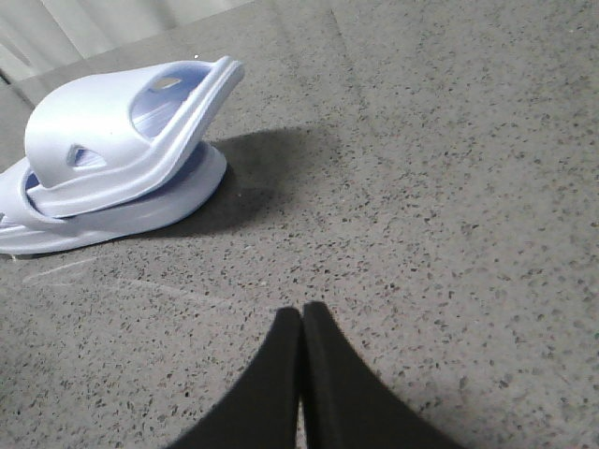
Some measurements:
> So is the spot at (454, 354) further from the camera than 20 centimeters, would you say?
No
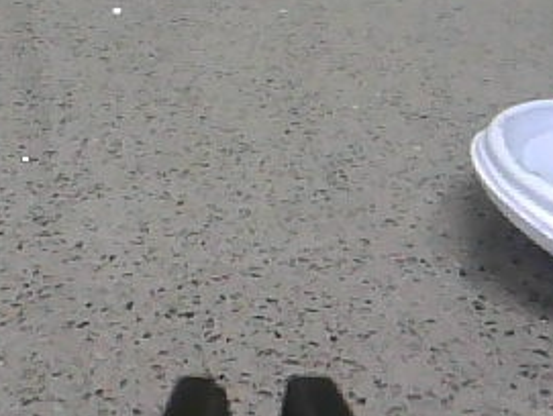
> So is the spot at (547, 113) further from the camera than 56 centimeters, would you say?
No
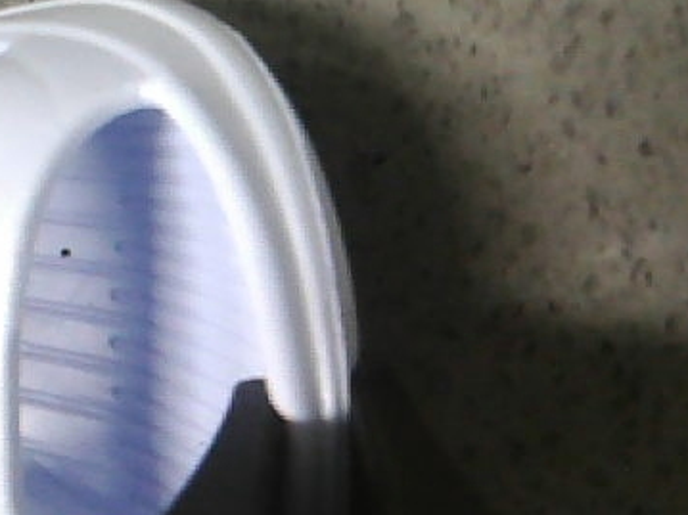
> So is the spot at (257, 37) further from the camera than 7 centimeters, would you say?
Yes
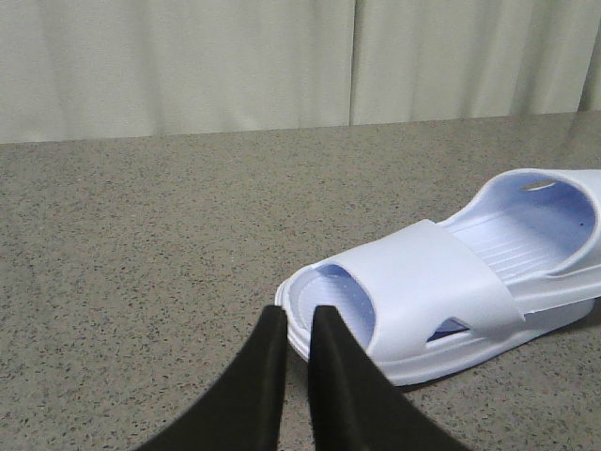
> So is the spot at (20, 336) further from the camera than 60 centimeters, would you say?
No
